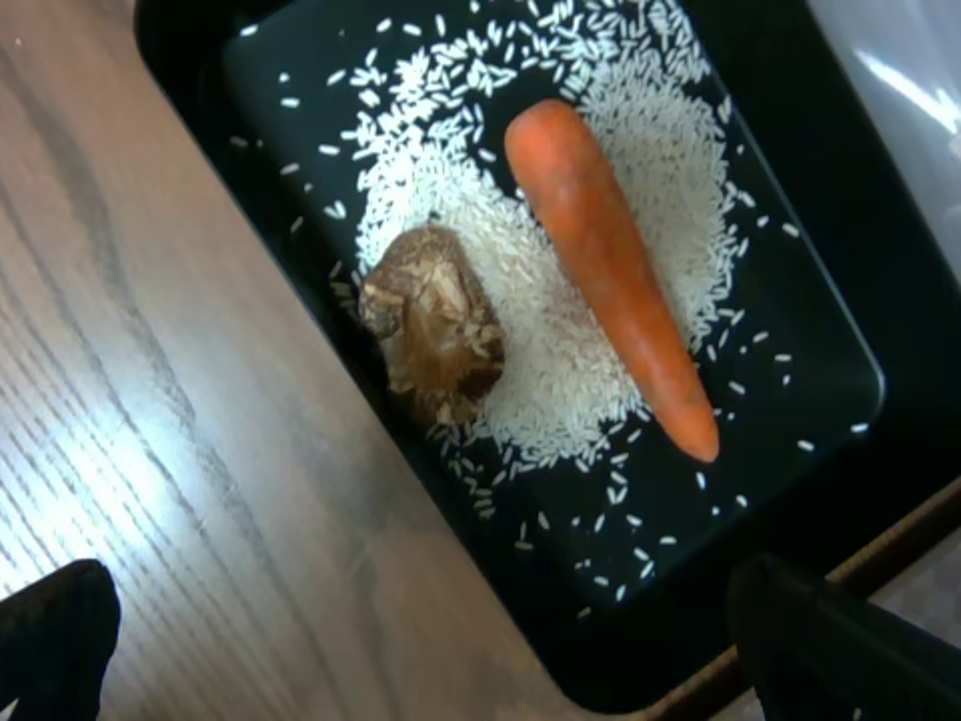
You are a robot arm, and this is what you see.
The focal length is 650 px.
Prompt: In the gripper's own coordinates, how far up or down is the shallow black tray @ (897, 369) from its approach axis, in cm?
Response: down: 4.1 centimetres

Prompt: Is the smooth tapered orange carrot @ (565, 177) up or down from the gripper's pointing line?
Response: up

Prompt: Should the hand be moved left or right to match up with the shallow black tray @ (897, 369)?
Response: right

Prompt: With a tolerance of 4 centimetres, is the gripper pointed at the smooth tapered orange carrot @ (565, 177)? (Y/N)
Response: N

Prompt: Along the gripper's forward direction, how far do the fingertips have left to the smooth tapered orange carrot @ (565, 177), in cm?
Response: 14.4 centimetres

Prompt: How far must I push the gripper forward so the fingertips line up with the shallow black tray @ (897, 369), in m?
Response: 0.154 metres

